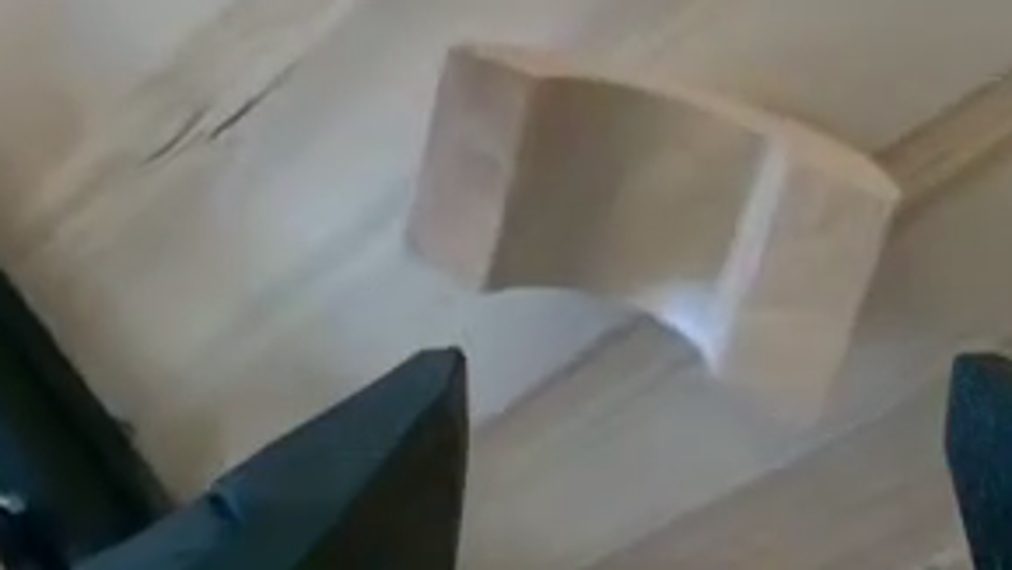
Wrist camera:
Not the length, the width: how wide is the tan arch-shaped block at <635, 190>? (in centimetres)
Approx. 3.1 cm
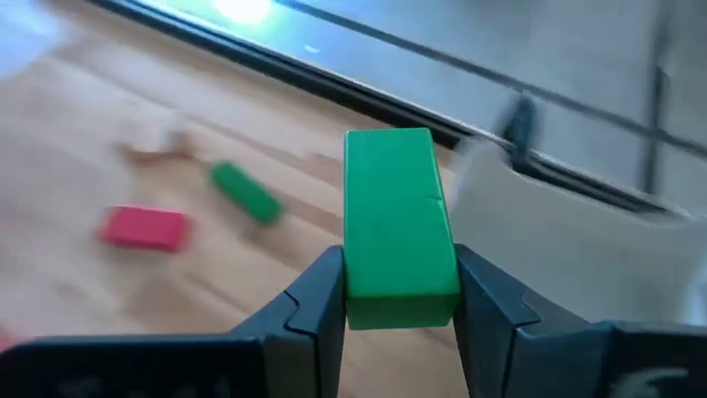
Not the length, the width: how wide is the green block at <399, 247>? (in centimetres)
Approx. 3.0 cm
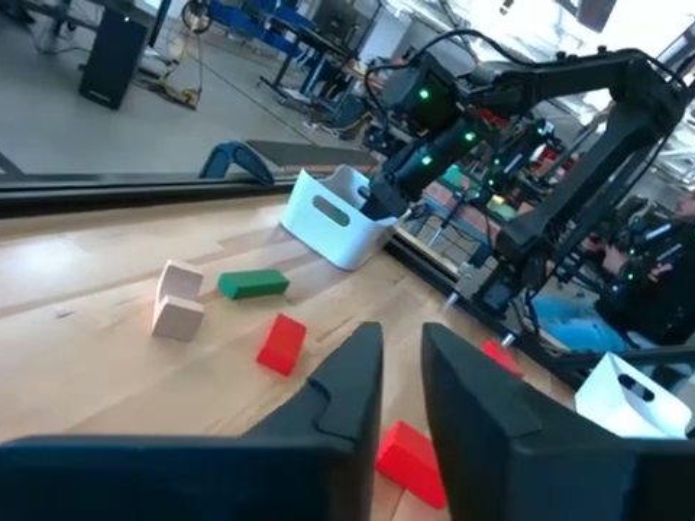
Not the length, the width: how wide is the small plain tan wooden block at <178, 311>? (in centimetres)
Approx. 3.1 cm
